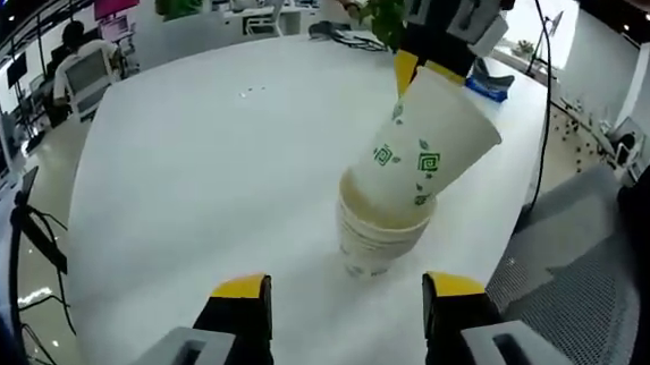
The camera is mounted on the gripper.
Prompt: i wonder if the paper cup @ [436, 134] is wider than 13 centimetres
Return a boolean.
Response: false

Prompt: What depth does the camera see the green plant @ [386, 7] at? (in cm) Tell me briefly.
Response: It's 70.7 centimetres away.

